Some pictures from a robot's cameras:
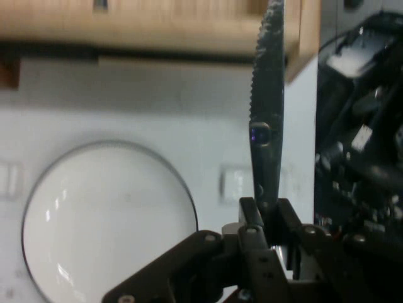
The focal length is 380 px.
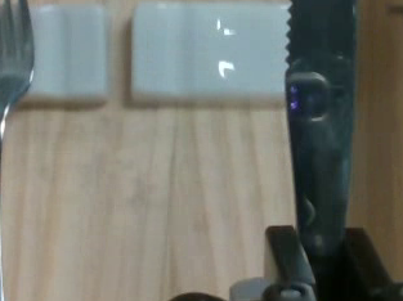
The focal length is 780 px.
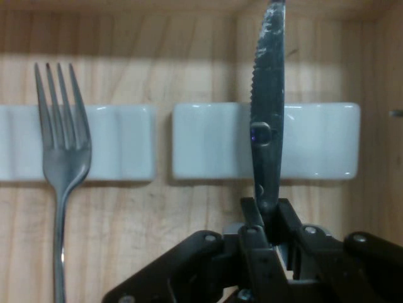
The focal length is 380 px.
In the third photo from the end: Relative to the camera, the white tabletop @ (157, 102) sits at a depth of 0.434 meters.
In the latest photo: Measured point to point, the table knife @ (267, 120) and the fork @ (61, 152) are 0.116 meters apart.
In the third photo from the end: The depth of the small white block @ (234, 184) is 0.408 meters.
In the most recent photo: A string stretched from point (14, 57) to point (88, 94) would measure 0.049 meters.
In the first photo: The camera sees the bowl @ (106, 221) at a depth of 0.415 meters.
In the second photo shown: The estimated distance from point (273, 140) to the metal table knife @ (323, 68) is 0.193 meters.
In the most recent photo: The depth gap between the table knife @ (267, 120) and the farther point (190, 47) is 0.054 meters.
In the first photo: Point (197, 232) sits 0.141 meters from the camera.
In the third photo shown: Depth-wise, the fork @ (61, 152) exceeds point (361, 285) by 0.114 meters.
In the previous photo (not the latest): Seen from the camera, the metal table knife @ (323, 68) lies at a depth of 0.176 meters.
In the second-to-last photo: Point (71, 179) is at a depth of 0.365 meters.
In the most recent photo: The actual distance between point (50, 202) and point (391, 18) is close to 0.227 meters.
